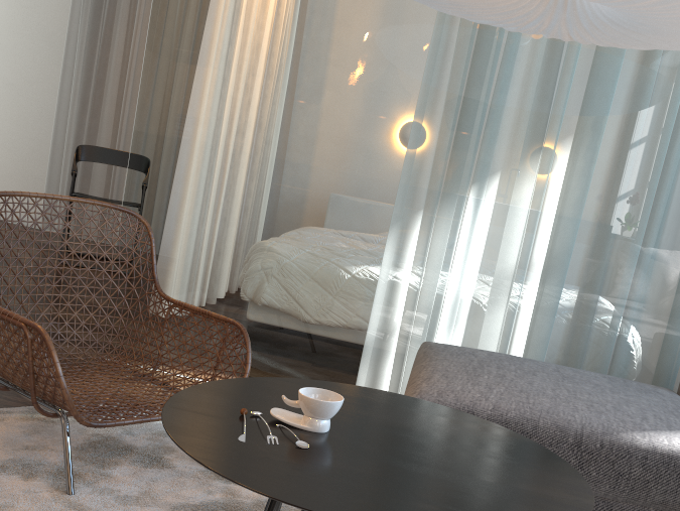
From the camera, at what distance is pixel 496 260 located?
3.47 metres

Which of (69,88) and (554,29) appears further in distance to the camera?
(69,88)

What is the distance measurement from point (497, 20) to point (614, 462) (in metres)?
1.24

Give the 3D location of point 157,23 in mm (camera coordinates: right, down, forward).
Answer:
(-714, -904, 3586)

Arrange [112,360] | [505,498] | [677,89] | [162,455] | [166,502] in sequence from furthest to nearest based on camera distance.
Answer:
1. [677,89]
2. [112,360]
3. [162,455]
4. [166,502]
5. [505,498]

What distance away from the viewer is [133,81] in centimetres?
668

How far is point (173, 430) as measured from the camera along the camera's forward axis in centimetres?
157

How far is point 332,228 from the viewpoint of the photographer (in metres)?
3.55

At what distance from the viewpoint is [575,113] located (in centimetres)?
339

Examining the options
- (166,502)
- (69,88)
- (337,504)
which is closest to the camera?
(337,504)

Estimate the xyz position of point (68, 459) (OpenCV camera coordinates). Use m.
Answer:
(-0.72, 0.54, 2.32)

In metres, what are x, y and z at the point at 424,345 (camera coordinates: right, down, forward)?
(0.31, 0.33, 3.26)

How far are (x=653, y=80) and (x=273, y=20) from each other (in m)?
1.45

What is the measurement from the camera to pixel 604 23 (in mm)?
2332

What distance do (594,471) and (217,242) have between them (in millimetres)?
1853

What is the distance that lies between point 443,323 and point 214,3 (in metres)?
1.53

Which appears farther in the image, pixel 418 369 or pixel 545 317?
pixel 545 317

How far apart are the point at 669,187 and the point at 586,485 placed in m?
1.95

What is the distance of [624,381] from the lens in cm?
308

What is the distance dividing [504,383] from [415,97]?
4.22ft

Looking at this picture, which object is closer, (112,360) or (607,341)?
(112,360)

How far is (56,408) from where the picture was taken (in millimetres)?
2376

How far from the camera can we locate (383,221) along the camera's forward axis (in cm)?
352
